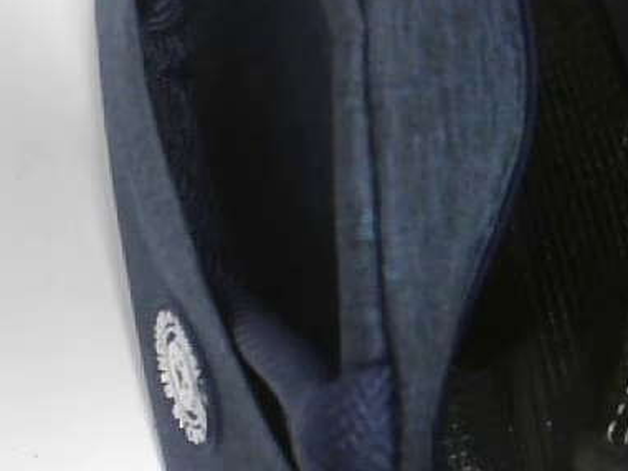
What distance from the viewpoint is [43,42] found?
280mm

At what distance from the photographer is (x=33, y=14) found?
28.1 centimetres

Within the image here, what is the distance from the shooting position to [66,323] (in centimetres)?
27.0

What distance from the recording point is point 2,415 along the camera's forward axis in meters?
0.26

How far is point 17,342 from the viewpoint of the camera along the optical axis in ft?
0.88

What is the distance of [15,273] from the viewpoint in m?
0.27

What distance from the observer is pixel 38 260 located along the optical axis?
0.890 feet

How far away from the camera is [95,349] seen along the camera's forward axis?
0.887ft
